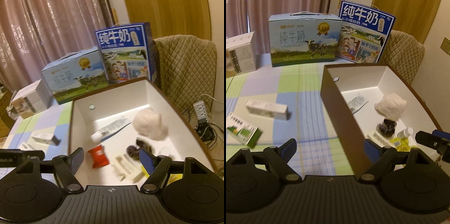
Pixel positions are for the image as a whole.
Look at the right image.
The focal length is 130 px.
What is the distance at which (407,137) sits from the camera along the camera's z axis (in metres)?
0.346

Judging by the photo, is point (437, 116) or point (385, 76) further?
point (437, 116)

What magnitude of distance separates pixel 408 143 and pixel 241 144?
0.487 metres

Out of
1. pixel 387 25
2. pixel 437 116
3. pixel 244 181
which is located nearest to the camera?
pixel 244 181

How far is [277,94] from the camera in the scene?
381 millimetres

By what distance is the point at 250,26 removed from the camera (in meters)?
0.846

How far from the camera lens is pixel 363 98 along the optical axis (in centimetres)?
43.6

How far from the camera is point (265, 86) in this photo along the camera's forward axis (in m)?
0.389

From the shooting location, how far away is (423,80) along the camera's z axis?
771 mm

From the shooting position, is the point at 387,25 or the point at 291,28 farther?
the point at 387,25

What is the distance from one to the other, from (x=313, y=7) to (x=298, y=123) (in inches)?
47.61

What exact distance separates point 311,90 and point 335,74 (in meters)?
0.106

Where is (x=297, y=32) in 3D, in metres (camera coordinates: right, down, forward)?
(-0.139, -0.282, 0.375)

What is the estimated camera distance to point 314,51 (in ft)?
1.547

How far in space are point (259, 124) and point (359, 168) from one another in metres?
0.281

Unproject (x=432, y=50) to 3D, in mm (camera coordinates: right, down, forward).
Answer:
(660, -416, 625)

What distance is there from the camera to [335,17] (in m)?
0.405

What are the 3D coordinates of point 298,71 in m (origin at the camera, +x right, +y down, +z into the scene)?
(-0.154, -0.157, 0.466)

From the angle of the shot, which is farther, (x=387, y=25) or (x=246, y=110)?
(x=387, y=25)

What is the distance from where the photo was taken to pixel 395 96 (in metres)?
0.367

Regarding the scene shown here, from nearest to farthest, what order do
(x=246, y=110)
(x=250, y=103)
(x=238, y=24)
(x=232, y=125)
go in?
(x=232, y=125) < (x=250, y=103) < (x=246, y=110) < (x=238, y=24)

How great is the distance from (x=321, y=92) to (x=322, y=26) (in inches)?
9.93

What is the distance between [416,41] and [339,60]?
0.538 metres
